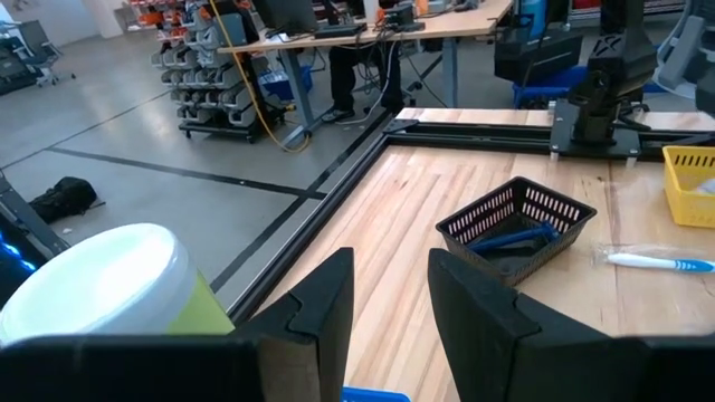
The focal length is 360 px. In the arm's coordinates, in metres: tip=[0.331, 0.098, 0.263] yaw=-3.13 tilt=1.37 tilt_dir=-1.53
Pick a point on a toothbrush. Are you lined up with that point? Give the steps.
Toothbrush: pixel (688, 266)
Where the gripper would land if lowered straight down: below the image
Offset right in the image ~ 0.312 m
Offset up in the image ~ 0.214 m
Image right, in the arm's axes = (cos(yaw), sin(yaw)) = (cos(-3.13), sin(-3.13)) = (-1.000, -0.012)
Image up, in the arm's axes = (-sin(yaw), cos(yaw)) = (0.012, -1.000)
Move = offset right * image right + offset up * image up = 0.312 * (-1.000, -0.012) + 0.214 * (0.012, -1.000) = (-0.309, -0.218) m
Goal = tip + move = (0.331, 0.098) + (-0.309, -0.218) = (0.022, -0.120) m
Length of the move = sqrt((-0.309)**2 + (-0.218)**2) = 0.378 m
Lined up (within 0.02 m)? 0.378 >= 0.02, so no
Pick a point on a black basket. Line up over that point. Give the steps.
Black basket: pixel (522, 204)
Where the gripper would land if lowered straight down: below the image
Offset right in the image ~ 0.182 m
Offset up in the image ~ 0.346 m
Image right, in the arm's axes = (cos(yaw), sin(yaw)) = (cos(-3.13), sin(-3.13)) = (-1.000, -0.012)
Image up, in the arm's axes = (-sin(yaw), cos(yaw)) = (0.012, -1.000)
Move = offset right * image right + offset up * image up = 0.182 * (-1.000, -0.012) + 0.346 * (0.012, -1.000) = (-0.178, -0.348) m
Goal = tip + move = (0.331, 0.098) + (-0.178, -0.348) = (0.153, -0.250) m
Length of the move = sqrt((-0.178)**2 + (-0.348)**2) = 0.391 m
Lined up before the move (within 0.02 m)? 0.391 >= 0.02, so no
